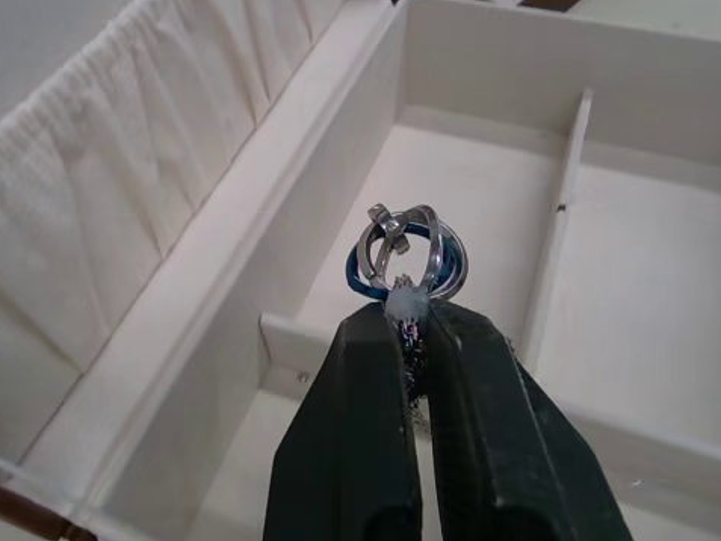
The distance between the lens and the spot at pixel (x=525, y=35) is 225 mm.
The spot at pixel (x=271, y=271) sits 179 mm from the camera.
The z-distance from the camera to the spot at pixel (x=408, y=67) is 248 mm.
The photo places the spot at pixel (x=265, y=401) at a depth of 182 mm.
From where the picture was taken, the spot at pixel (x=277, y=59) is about 195 mm away.
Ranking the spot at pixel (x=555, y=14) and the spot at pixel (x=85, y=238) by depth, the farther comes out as the spot at pixel (x=555, y=14).
